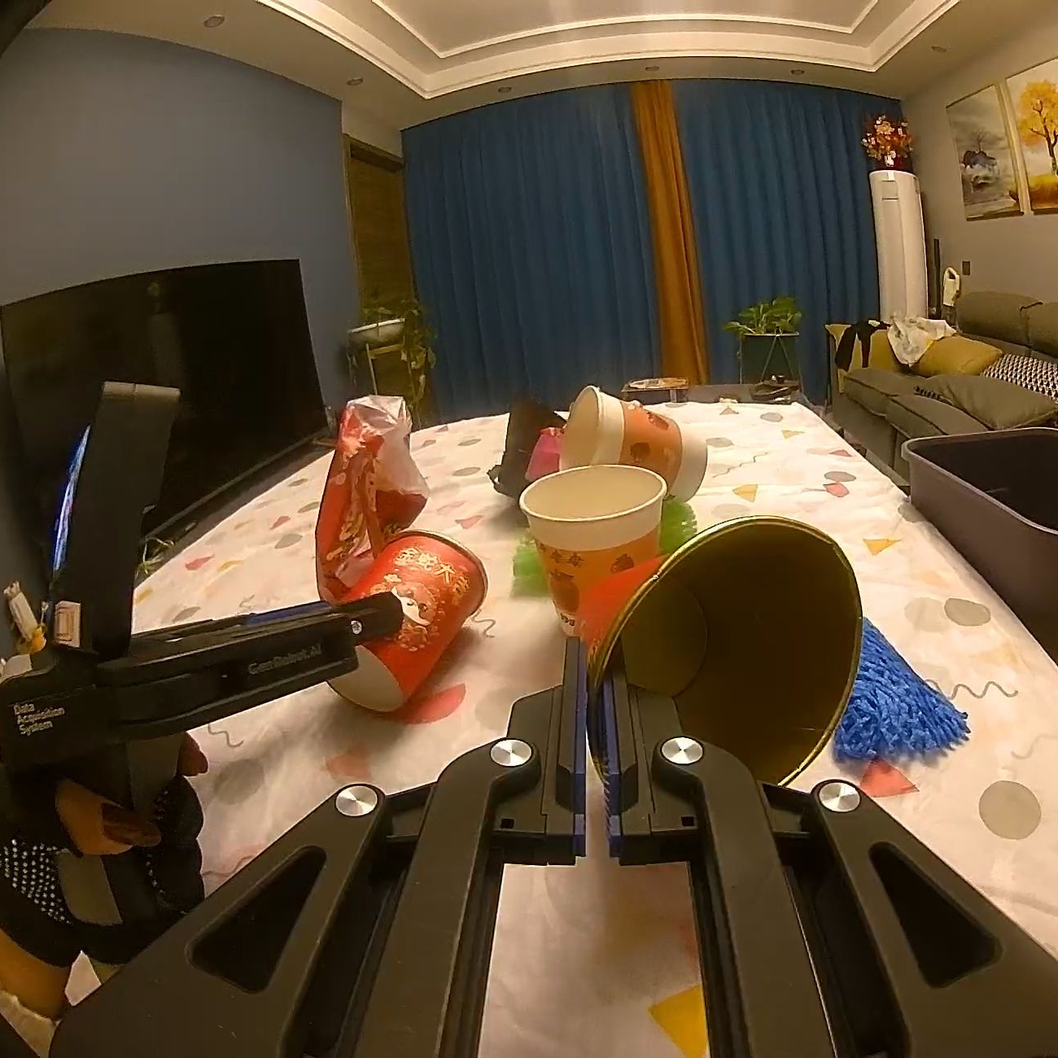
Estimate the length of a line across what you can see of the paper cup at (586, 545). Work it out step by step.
Real size ≈ 6.0 cm
Endpoints: (541, 561), (660, 520)
Size in the image = √((660 - 541)² + (561 - 520)²) = 126 px
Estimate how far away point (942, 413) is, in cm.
145.5
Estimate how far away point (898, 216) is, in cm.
220.5
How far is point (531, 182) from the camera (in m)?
2.691
